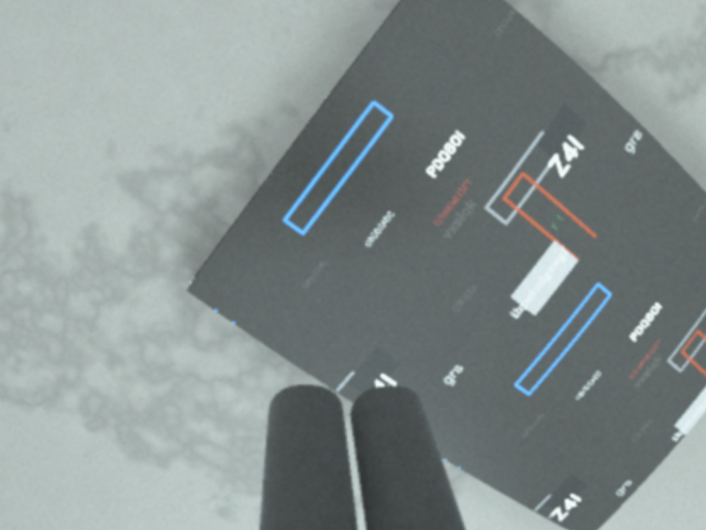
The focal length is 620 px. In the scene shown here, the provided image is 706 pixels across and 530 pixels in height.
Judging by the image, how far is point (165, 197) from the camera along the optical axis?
0.187 metres

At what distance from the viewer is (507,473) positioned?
212 mm

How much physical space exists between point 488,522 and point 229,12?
0.688 feet

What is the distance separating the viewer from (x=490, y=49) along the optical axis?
0.171 metres

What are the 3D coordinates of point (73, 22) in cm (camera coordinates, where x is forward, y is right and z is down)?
(16.9, -8.7, -7.4)

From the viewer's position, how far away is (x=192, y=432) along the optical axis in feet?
0.691

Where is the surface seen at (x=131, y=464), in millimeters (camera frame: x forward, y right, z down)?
(213, -80, 76)

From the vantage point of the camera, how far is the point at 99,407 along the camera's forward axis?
8.10 inches

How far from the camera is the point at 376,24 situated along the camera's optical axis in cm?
17.7

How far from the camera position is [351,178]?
0.178m

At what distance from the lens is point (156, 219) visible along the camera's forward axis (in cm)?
18.9

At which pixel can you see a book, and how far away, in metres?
(498, 256), 0.188 metres
